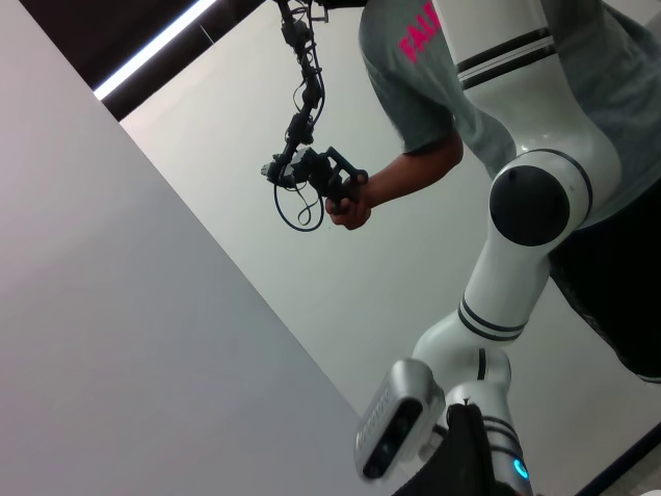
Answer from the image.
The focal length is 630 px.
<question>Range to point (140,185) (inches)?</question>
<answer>34.2in</answer>
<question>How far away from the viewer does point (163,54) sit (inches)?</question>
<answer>159.4in</answer>
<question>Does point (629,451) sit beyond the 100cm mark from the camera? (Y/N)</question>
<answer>Y</answer>
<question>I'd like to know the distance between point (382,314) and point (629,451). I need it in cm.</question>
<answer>112.7cm</answer>
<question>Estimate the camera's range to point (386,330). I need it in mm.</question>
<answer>2484mm</answer>
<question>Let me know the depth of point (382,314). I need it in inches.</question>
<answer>98.6in</answer>
